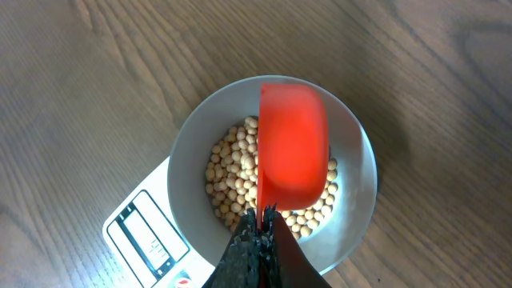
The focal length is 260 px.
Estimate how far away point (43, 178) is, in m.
0.27
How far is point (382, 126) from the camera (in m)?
0.22
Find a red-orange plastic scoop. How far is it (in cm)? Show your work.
Location: (292, 130)
Edge pixels: (292, 209), (294, 85)
Apparent size = √((294 − 292)² + (209 − 85)²) = 124 px
True size ≈ 5.5 cm
Depth = focal length × true size ÷ apparent size = 260 × 5.5 ÷ 124 = 11.5 cm
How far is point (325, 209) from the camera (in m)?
0.17
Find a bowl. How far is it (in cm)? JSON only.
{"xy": [232, 103], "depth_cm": 17.5}
